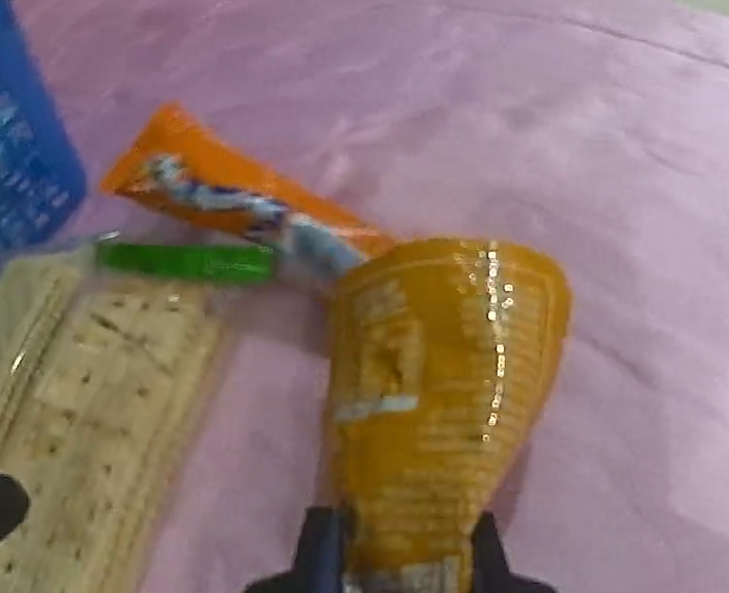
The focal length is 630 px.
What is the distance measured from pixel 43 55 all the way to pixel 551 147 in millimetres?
325

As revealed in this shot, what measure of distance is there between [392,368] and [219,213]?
82 millimetres

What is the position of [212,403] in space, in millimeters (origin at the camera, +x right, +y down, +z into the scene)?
(-41, 28, 165)

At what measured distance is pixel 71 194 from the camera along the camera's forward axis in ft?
0.744

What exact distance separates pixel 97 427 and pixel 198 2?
0.875 feet

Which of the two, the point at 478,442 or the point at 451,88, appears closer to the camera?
the point at 478,442

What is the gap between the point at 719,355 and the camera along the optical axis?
0.141 meters

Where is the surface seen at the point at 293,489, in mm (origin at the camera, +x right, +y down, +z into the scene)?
(-17, 46, 146)

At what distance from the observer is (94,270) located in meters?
0.187

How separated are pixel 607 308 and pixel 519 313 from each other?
59 millimetres

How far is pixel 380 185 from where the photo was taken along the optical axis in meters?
0.200

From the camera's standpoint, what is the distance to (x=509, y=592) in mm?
86

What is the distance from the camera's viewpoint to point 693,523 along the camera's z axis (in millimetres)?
119

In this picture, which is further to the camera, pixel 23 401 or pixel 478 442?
pixel 23 401

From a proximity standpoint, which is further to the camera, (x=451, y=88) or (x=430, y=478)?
(x=451, y=88)

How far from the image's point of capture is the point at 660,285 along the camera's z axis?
15.7cm

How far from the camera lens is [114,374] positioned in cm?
16.5

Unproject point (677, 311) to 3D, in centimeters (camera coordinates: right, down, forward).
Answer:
(8.2, 0.3, 15.2)

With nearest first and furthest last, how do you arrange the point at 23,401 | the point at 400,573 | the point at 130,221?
the point at 400,573, the point at 23,401, the point at 130,221

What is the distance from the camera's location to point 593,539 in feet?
0.406

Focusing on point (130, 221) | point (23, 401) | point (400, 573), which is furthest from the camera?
point (130, 221)

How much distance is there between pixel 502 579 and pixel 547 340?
45mm

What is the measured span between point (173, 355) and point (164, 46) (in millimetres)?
206
